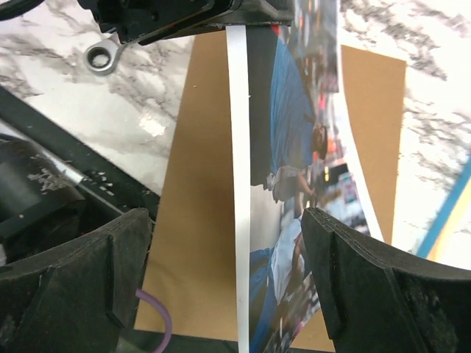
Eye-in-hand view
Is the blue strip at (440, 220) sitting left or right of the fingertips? Right.
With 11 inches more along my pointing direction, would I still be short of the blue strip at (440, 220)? No.
